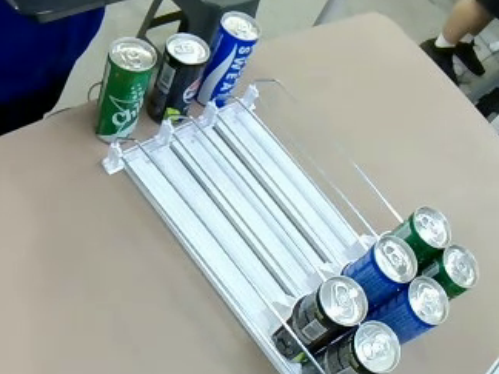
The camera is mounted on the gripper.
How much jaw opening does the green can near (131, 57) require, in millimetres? 48
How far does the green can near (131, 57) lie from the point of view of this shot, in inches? 22.1
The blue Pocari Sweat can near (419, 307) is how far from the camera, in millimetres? 510
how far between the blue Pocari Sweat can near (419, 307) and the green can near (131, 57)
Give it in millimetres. 390
